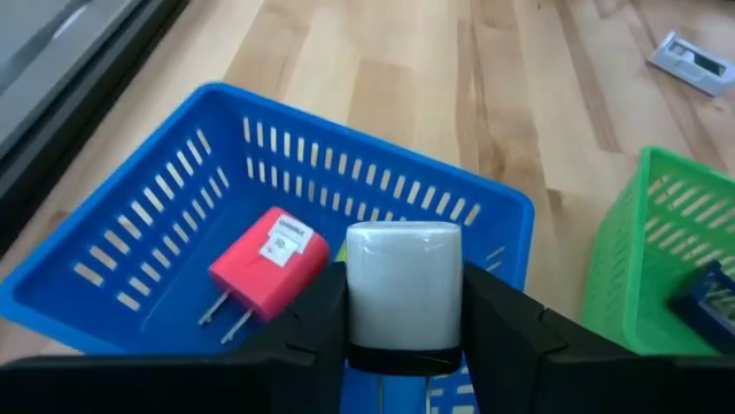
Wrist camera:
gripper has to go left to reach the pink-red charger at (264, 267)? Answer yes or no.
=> Yes.
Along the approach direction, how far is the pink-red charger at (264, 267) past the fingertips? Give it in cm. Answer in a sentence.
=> Ignoring sideways offset, the pink-red charger at (264, 267) is ahead of the fingertips along the approach axis by 3.2 centimeters.
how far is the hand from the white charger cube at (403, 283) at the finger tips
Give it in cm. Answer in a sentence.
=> The distance from the fingertips to the white charger cube at (403, 283) is 2.6 centimeters.
